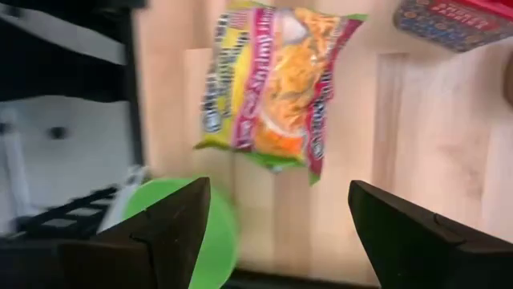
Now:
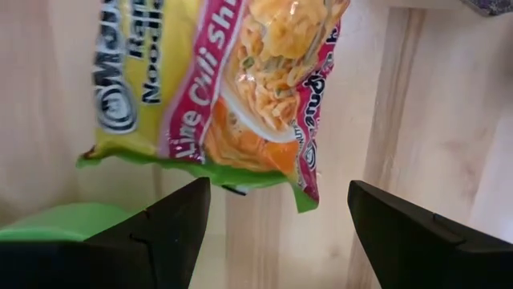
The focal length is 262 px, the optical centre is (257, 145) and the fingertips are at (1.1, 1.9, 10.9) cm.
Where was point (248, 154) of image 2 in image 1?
[274, 145]
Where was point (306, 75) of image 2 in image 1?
[309, 100]
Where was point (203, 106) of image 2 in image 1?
[251, 118]
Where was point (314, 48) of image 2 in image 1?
[310, 86]
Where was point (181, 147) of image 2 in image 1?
[242, 141]
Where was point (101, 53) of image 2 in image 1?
[205, 96]
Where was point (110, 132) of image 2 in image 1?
[207, 134]
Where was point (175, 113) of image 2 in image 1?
[238, 123]
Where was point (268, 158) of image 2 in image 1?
[285, 147]
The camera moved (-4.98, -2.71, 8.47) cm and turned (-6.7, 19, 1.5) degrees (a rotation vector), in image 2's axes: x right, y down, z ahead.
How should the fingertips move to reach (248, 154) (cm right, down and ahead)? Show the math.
In image 1: (274, 145)
Lens distortion: small
With the camera's turn undone = (274, 145) rotated by (6.7, -19, -1.5) degrees = (185, 114)
Disparity in x = 185 − 248 = -63 px
Pixels from centre = 185 − 257 = -72 px
Depth = (focal length × move right − pixels from centre × move ahead) / disparity = (262 × (-4.98) − (-72) × 8.47) / (-63) = (-1304.76 − (-609.84)) / (-63) = -694.92 / (-63) = 11.0 cm
Right of the camera = (x − centre x) × depth / focal length = (248 − 257) × 11.0 / 262 = -0.4 cm
Down from the camera = (y − centre y) × depth / focal length = (154 − 145) × 11.0 / 262 = 0.4 cm
Offset = (right, down, depth) − fingertips = (-0.4, 0.4, 11.0) − (1.1, 1.9, 10.9) = (-1.5, -1.5, 0.1) cm
Between the fingers? maybe
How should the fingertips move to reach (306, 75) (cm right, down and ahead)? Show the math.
In image 1: (309, 100)
Lens distortion: small
With the camera's turn undone = (309, 100) rotated by (6.7, -19, -1.5) degrees = (220, 68)
Disparity in x = 220 − 306 = -86 px
Pixels from centre = 220 − 257 = -37 px
Depth = (focal length × move right − pixels from centre × move ahead) / disparity = (262 × (-4.98) − (-37) × 8.47) / (-86) = (-1304.76 − (-313.39)) / (-86) = -991.37 / (-86) = 11.5 cm
Right of the camera = (x − centre x) × depth / focal length = (306 − 257) × 11.5 / 262 = 2.2 cm
Down from the camera = (y − centre y) × depth / focal length = (75 − 145) × 11.5 / 262 = -3.1 cm
Offset = (right, down, depth) − fingertips = (2.2, -3.1, 11.5) − (1.1, 1.9, 10.9) = (1.1, -5.0, 0.6) cm
Between the fingers? no
